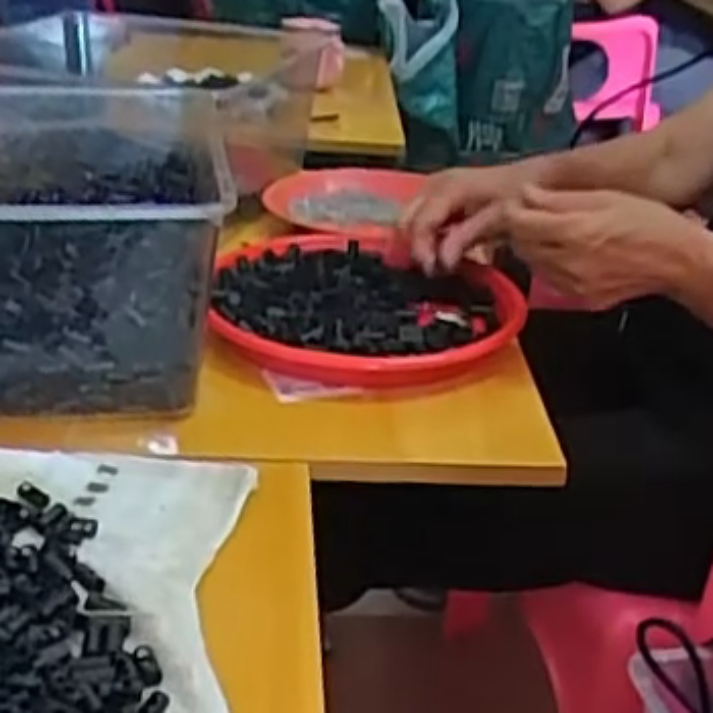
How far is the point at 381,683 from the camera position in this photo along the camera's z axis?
47.63 inches

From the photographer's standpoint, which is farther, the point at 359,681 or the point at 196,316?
the point at 359,681

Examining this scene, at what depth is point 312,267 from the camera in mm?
915

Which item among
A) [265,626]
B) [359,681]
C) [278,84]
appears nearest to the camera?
[265,626]

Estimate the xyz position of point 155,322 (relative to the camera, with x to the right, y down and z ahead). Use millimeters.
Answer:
(-119, -20, 686)

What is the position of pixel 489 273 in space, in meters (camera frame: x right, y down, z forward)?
(0.103, -0.064, 0.892)

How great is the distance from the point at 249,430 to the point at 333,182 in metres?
0.398

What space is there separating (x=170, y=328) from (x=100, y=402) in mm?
63

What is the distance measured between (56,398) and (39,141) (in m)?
0.395

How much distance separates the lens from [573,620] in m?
0.884

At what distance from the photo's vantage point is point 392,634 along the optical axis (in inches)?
50.03

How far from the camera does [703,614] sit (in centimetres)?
84.2

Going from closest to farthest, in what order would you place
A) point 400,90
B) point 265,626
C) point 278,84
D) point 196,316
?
point 265,626 < point 196,316 < point 278,84 < point 400,90

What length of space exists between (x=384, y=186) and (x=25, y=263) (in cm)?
39.3

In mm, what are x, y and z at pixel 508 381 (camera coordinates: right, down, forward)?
(104, 17, 791)

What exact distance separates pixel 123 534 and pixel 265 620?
0.304ft

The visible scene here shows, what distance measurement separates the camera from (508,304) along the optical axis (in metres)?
0.866

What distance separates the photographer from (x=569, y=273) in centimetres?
75.9

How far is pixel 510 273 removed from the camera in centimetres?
90.7

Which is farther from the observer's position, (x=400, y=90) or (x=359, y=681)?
(x=400, y=90)

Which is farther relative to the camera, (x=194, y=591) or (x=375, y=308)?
(x=375, y=308)

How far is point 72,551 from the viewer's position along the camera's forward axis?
587 millimetres

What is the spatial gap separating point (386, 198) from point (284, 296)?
269 mm
